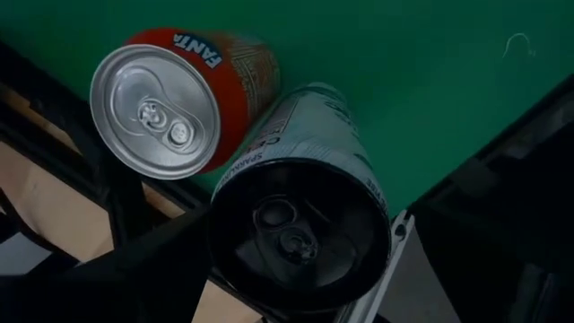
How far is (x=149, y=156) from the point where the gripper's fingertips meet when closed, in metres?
0.07

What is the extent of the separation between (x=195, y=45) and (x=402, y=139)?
0.17 m

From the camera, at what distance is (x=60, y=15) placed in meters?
0.21

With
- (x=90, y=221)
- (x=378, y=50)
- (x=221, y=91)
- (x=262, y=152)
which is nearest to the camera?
(x=262, y=152)

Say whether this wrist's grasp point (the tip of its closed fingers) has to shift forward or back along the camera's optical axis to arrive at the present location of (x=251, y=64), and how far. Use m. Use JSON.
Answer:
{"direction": "forward", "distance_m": 0.032}

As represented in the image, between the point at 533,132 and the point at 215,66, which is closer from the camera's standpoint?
the point at 215,66

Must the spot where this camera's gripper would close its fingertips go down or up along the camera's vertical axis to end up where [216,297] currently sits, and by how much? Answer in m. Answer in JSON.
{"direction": "down", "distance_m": 0.123}

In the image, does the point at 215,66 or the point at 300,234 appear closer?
the point at 300,234

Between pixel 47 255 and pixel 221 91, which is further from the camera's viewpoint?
pixel 47 255

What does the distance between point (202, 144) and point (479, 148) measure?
20.8 cm

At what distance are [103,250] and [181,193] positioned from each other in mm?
140

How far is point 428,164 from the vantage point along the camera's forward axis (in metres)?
0.23

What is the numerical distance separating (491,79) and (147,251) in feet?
0.76

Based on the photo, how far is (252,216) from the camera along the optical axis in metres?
0.09

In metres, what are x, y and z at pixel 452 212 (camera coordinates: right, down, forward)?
(0.051, 0.015, 0.091)

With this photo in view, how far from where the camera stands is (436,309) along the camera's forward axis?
29.5cm

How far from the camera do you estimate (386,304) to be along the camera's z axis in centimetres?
29.3

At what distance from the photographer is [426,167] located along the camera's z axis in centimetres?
22.8

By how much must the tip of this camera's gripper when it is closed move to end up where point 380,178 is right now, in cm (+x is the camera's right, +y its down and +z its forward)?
(6.4, -0.7, 12.6)

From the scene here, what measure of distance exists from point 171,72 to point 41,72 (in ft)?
0.67

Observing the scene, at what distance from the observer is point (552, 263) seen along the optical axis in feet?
0.20

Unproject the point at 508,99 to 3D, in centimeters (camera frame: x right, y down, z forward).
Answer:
(15.5, -4.6, 20.3)

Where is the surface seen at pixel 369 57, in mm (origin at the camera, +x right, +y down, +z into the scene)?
(56, -74, 202)

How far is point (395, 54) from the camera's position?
0.20 meters

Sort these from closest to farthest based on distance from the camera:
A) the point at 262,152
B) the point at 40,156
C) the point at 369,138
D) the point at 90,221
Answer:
the point at 262,152, the point at 369,138, the point at 40,156, the point at 90,221

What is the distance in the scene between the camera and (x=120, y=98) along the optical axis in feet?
0.35
